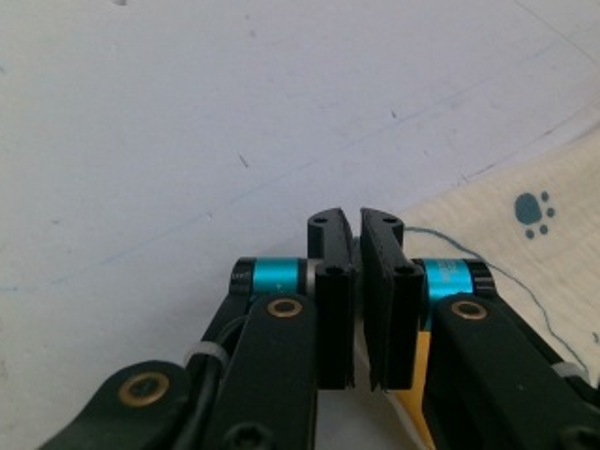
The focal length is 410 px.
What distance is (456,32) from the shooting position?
0.666ft

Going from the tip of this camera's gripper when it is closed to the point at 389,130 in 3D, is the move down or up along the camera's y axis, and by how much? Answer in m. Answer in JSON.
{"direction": "up", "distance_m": 0.045}

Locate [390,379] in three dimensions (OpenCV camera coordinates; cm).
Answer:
(1.8, 3.0, 7.9)

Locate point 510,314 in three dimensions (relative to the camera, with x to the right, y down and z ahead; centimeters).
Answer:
(3.9, 1.6, 7.3)

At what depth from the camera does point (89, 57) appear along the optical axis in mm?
158

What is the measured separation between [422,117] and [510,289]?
0.081 meters

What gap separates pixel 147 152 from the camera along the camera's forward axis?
13.8 cm

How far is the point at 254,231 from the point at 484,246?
2.84 inches

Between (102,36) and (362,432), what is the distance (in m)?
0.172

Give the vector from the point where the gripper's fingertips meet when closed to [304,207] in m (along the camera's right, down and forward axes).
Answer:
(-0.011, -0.013, 0.022)

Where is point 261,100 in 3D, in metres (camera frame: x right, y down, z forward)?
(-0.015, -0.048, 0.159)

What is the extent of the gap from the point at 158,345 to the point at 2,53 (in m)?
0.129

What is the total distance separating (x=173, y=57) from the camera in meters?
0.165

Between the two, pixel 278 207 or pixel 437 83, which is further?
pixel 437 83

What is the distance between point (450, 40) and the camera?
0.199m

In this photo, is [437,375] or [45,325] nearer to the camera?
[437,375]

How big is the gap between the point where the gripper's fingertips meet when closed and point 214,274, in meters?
0.039

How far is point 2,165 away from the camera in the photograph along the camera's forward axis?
5.04 inches

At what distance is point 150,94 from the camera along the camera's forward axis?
0.152 meters

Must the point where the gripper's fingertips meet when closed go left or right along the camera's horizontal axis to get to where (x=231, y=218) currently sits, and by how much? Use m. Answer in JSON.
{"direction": "left", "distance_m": 0.034}

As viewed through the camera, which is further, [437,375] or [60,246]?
[60,246]

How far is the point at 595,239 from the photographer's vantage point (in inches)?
5.60

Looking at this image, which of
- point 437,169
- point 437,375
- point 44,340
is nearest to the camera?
point 437,375

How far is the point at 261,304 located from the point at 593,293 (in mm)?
123

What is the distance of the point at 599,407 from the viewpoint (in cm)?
5.4

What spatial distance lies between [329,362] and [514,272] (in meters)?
0.075

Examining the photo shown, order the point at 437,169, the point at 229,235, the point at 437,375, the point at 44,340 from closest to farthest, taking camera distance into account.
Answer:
the point at 437,375
the point at 44,340
the point at 229,235
the point at 437,169
